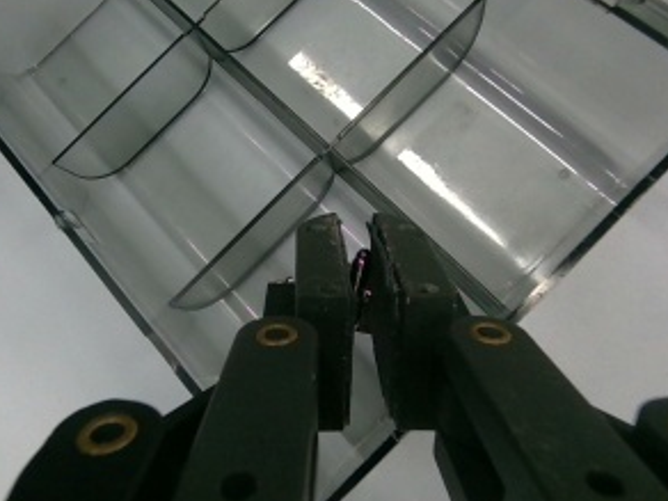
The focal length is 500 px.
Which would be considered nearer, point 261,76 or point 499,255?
point 499,255

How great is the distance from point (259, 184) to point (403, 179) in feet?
0.149

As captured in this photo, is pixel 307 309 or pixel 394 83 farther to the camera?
pixel 394 83

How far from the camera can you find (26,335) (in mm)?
165

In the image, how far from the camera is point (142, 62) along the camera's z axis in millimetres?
174

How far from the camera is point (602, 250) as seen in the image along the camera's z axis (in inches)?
5.46

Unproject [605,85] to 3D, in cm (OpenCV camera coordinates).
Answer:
(7.9, -4.8, 14.5)

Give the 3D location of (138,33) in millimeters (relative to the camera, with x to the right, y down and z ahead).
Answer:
(-70, -78, 176)

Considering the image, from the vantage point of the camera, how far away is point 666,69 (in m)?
0.143

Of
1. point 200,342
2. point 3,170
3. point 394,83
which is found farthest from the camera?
point 3,170

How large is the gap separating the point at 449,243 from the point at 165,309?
0.291ft

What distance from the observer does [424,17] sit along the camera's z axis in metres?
0.159

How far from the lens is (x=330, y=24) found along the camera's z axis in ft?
0.539

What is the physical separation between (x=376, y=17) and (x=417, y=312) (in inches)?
5.01

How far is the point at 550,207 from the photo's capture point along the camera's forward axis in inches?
5.57

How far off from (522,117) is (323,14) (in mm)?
74

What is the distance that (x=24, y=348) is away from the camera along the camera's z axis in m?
0.165

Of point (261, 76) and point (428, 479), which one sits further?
point (261, 76)

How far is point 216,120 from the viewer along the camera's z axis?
6.47 inches

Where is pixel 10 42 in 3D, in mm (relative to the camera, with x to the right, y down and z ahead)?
(-114, -73, 171)

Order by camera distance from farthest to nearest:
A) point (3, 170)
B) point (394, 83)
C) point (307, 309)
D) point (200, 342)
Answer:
point (3, 170) → point (200, 342) → point (394, 83) → point (307, 309)

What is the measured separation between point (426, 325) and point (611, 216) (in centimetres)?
5.4

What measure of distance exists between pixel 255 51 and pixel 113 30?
5.7 cm
